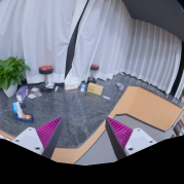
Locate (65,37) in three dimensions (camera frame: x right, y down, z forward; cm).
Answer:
(-25.3, -52.5, 72.9)

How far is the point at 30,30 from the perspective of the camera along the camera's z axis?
19.82 inches

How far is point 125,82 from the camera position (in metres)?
1.70

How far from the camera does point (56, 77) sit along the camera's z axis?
3.207ft

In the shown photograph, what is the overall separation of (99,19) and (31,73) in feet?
3.24

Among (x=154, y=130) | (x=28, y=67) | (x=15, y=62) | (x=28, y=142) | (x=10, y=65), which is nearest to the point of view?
(x=28, y=142)

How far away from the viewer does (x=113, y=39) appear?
3.763ft

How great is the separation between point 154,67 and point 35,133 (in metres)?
2.42

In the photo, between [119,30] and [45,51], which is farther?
[119,30]

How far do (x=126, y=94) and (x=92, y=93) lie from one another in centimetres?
91.6

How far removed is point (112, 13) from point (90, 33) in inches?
21.58

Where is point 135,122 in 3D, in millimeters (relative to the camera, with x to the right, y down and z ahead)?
(1144, 830, 2079)

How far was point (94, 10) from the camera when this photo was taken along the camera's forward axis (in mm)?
659

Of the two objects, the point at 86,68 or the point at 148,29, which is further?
the point at 148,29

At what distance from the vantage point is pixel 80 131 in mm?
615

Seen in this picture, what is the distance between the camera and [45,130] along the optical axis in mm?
103

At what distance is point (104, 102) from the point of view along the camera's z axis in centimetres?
99.4

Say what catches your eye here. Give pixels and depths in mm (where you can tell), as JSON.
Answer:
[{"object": "wooden counter", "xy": [147, 105], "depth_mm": 1853}, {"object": "long white curtain", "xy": [73, 21], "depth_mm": 646}, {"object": "light wooden table", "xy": [81, 150]}, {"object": "dark grey floor", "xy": [73, 108], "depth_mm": 810}, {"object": "green potted plant", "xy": [8, 72]}]
